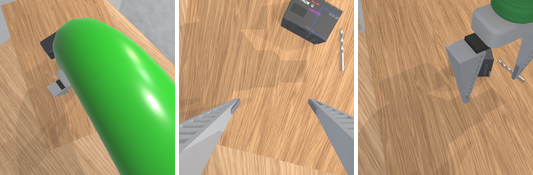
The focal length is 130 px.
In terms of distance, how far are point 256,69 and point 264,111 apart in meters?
0.077

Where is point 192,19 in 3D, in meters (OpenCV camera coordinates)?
(-0.116, -0.108, 0.214)

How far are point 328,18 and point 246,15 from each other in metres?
0.121

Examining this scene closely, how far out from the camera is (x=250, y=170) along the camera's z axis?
0.902ft

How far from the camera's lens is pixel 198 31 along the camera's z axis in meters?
0.218

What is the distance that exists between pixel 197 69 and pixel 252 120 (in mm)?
130

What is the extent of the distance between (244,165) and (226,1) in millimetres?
299

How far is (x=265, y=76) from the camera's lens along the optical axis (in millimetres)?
228

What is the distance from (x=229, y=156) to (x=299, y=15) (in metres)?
0.276

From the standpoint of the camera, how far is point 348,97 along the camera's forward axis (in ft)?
0.749

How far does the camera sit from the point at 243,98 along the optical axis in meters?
0.239

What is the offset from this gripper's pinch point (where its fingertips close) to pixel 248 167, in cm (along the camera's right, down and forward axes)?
(-4.6, 14.7, 12.1)

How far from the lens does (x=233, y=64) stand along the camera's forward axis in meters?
0.227

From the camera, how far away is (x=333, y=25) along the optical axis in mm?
163

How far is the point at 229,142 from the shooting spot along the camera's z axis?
26.1 cm

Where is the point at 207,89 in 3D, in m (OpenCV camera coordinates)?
(-0.104, 0.003, 0.239)

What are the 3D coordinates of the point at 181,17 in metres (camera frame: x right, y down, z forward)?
(-0.134, -0.111, 0.216)

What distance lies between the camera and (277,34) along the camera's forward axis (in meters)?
0.212

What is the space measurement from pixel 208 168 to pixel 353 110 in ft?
1.007
